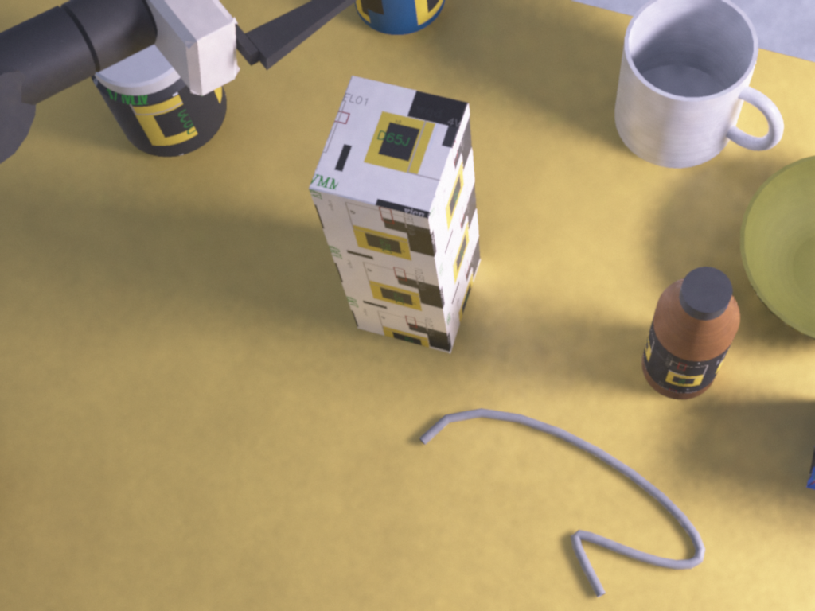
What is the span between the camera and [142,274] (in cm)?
92.5

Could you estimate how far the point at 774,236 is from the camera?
88.1cm

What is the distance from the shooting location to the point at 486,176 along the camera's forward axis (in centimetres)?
93.1

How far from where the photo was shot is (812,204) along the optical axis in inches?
34.87

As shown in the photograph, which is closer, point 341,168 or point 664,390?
point 341,168

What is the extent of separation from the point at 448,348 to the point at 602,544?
0.173 m

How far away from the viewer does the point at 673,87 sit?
94.1cm

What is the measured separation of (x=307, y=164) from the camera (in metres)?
0.948

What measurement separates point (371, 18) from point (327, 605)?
45.3cm

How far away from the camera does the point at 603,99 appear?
0.946 meters

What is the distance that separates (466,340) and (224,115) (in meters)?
0.267

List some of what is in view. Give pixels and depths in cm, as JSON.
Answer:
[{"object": "bottle", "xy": [690, 334], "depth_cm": 75.5}]

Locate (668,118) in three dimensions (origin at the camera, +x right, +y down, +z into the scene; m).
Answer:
(0.183, -0.131, 0.858)

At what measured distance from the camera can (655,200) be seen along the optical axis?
911mm

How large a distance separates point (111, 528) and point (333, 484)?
0.519ft

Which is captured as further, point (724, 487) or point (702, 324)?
point (724, 487)

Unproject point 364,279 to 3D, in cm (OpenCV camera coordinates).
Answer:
(-2.8, -1.7, 79.4)

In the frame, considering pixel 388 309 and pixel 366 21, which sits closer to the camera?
pixel 388 309
